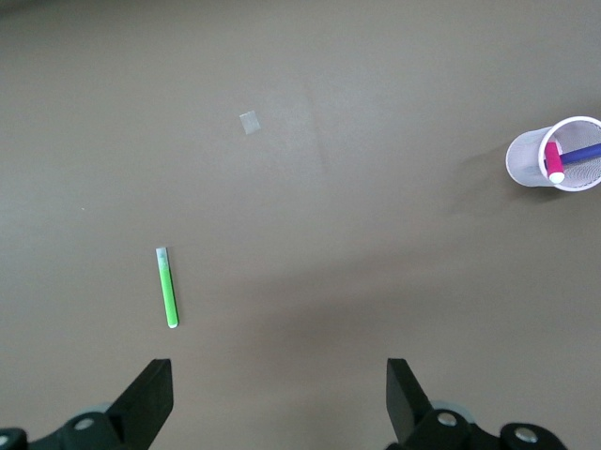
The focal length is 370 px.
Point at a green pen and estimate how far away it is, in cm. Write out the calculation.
Pixel: (161, 252)
Opposite edges: (160, 247), (174, 327)
Size in the image = √((174 - 160)² + (327 - 247)²) = 81 px
Actual size ≈ 13.2 cm
Distance = focal length × actual size / size in the image = 370 × 13.2 / 81 = 60.3 cm
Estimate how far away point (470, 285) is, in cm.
56.1
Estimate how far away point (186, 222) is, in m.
0.57
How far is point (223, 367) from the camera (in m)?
0.60
